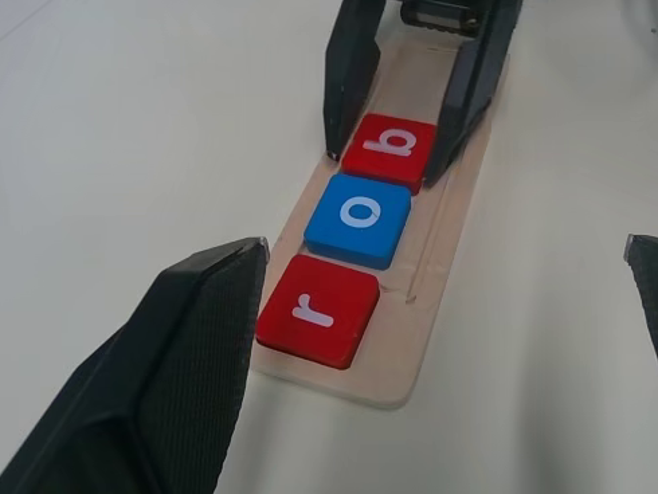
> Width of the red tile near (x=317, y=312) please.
3.3 cm.
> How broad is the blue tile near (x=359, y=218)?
3.2 cm.
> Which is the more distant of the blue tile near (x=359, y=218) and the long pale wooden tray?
The long pale wooden tray.
